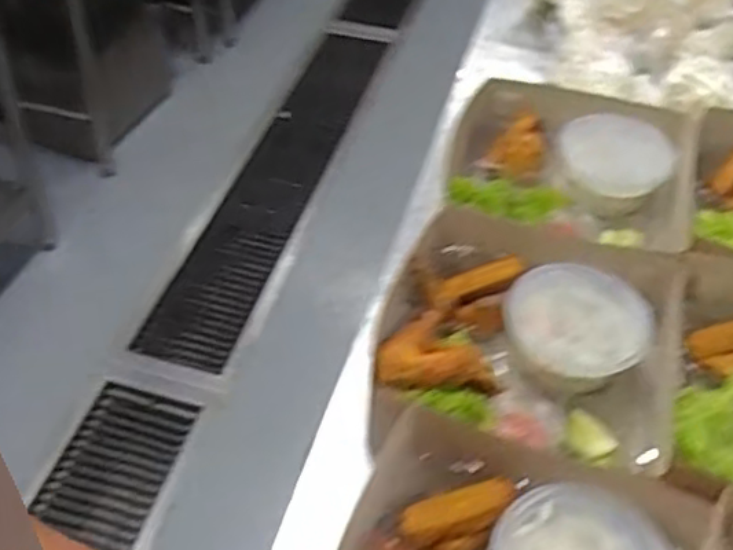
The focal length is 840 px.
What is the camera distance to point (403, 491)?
57.1cm

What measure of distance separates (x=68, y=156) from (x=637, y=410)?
6.982 ft

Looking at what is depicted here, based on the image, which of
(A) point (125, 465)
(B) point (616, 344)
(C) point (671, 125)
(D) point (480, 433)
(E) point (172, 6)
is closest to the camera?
(D) point (480, 433)

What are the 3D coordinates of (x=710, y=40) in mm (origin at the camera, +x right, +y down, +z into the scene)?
(368, -251, 910)

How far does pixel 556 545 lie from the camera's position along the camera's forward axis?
51.9cm

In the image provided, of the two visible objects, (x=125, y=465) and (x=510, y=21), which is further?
(x=125, y=465)

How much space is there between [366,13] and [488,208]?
2.258 meters

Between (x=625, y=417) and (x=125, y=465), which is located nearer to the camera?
(x=625, y=417)

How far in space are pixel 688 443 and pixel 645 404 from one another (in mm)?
106

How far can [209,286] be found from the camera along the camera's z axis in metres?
1.909

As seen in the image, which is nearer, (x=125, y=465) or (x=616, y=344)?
(x=616, y=344)

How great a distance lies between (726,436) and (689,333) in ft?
0.353

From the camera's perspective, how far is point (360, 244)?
1.824m

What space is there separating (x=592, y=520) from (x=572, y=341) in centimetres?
15.3

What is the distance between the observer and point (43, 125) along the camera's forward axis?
226.2 cm

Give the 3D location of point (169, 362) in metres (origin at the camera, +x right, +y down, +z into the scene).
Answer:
(-0.418, 0.186, 1.766)

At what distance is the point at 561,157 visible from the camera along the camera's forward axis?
2.579 feet

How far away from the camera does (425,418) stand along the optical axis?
1.858 feet

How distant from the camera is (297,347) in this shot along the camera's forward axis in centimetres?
171.7

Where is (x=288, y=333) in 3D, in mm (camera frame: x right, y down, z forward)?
(-164, 122, 1741)

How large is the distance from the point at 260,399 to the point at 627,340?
44.46 inches

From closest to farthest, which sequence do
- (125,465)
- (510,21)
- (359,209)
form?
(510,21) → (125,465) → (359,209)

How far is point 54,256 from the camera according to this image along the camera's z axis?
203.1 centimetres
